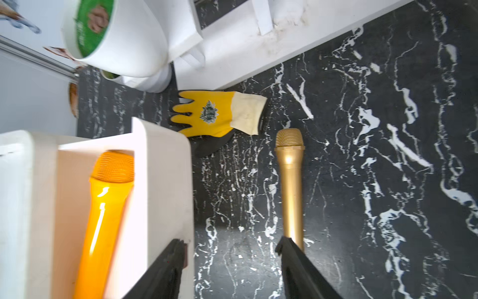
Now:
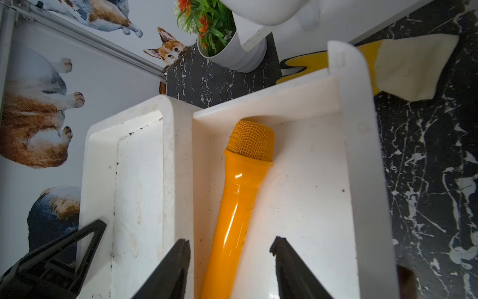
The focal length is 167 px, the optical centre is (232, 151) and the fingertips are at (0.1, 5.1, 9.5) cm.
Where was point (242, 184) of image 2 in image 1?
[105, 201]
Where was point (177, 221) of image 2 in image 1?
[32, 237]
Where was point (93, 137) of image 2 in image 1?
out of view
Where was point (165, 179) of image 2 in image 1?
[23, 202]
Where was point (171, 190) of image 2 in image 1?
[27, 212]
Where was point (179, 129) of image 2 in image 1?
[40, 161]
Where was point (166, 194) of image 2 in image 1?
[23, 215]
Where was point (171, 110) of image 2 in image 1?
[31, 145]
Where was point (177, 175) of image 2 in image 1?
[35, 200]
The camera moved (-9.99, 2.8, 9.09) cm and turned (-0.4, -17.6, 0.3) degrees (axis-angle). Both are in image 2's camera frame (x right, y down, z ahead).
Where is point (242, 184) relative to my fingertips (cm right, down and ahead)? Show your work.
Match in image 1: (105, 201)
Lens distortion: small
Corrected for the turn = (105, 201) rotated by (0.4, 17.6, -0.3) degrees = (173, 193)
Parallax in x = 173 - 242 = -69 px
Pixels from centre = 173 - 232 = -59 px
Depth = (focal length * move right - pixels from centre * move ahead) / parallax = (167 * (-9.99) - (-59) * 9.09) / (-69) = (-1668.33 - (-536.31)) / (-69) = -1132.02 / (-69) = 16.4 cm
Right of the camera: about 1.0 cm
Down from the camera: about 3.0 cm
From the fingertips = (right, down, depth) - fingertips = (1.0, 3.0, 16.4) - (0.1, 5.1, 9.5) = (0.9, -2.1, 6.9) cm
Would closing now pinch that exact spot? no
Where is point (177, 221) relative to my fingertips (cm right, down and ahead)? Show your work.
Match in image 1: (32, 237)
Lens distortion: small
Corrected for the turn = (32, 237) rotated by (0.4, 17.6, -0.3) degrees = (126, 216)
Parallax in x = 126 - 177 = -51 px
Pixels from centre = 126 - 232 = -106 px
Depth = (focal length * move right - pixels from centre * move ahead) / parallax = (167 * (-9.99) - (-106) * 9.09) / (-51) = (-1668.33 - (-963.54)) / (-51) = -704.79 / (-51) = 13.8 cm
Right of the camera: about -4.5 cm
Down from the camera: about 5.4 cm
From the fingertips = (right, down, depth) - fingertips = (-4.5, 5.4, 13.8) - (0.1, 5.1, 9.5) = (-4.6, 0.3, 4.3) cm
Would closing now pinch that exact spot? no
